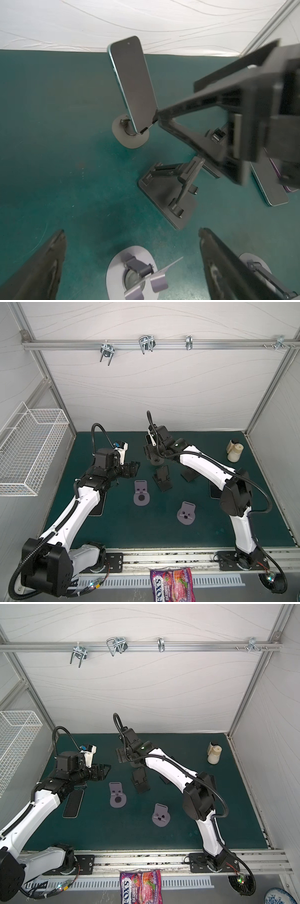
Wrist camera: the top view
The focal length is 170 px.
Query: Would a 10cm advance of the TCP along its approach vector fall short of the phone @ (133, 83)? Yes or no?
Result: Yes.
